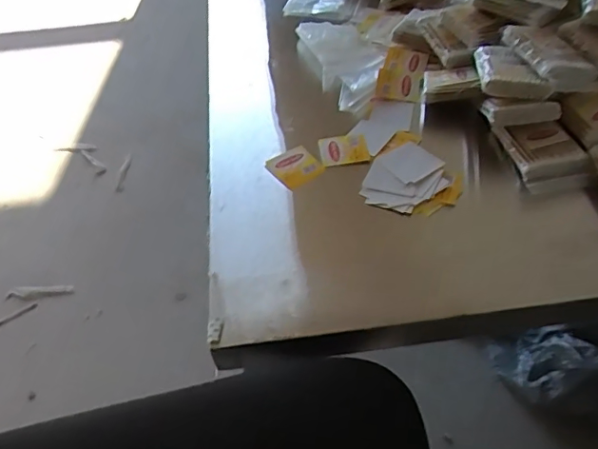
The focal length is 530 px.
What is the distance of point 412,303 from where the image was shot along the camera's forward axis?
37.3 cm

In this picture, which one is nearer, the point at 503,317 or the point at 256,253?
the point at 503,317

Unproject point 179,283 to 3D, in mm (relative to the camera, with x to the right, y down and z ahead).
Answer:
(-219, 107, 979)

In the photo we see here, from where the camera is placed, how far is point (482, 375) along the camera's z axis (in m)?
0.810

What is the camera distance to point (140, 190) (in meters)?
1.131

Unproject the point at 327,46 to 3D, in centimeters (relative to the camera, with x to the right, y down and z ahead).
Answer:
(3.3, -20.5, 61.3)

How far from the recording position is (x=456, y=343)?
2.700ft

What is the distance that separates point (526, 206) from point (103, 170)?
994mm

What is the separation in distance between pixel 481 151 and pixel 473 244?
0.455ft

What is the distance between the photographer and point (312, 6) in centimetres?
69.8

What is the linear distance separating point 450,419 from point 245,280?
0.517m

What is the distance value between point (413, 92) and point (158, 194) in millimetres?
706

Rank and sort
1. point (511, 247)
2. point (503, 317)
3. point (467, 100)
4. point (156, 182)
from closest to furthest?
point (503, 317) < point (511, 247) < point (467, 100) < point (156, 182)

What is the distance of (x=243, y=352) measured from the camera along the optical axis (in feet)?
1.191

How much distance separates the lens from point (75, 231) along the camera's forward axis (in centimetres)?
111.1

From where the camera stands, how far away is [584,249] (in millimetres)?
399

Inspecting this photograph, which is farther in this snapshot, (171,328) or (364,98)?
(171,328)

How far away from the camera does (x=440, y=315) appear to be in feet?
1.209

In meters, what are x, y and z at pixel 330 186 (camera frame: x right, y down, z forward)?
(0.027, -0.033, 0.464)

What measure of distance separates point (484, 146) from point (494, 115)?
0.053m

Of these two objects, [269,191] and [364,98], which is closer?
[269,191]

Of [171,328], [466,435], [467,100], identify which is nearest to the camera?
[467,100]

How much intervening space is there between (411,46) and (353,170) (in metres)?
0.191
